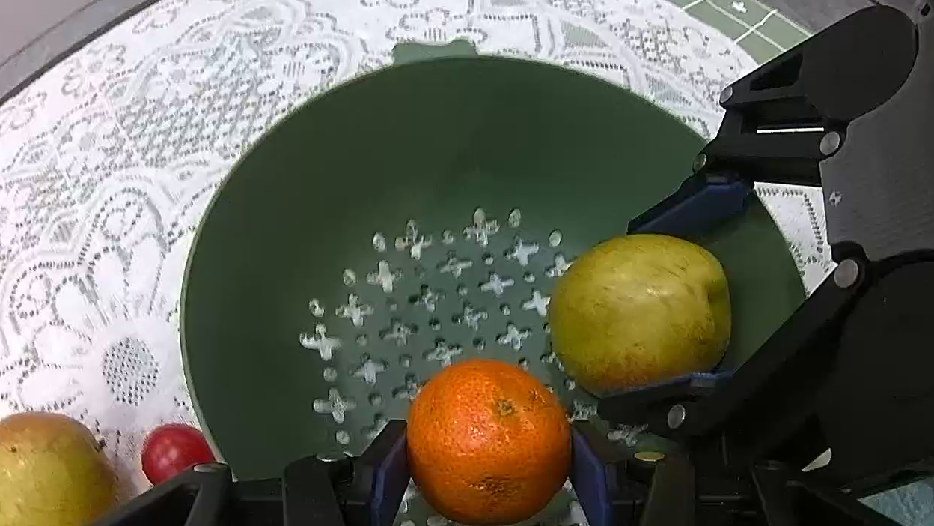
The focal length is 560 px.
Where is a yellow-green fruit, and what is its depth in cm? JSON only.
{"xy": [640, 309], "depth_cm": 17.9}
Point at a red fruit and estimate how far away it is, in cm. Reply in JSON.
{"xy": [174, 448], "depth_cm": 18.2}
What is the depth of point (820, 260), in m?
0.28
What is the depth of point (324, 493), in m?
0.09
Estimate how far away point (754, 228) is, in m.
0.18
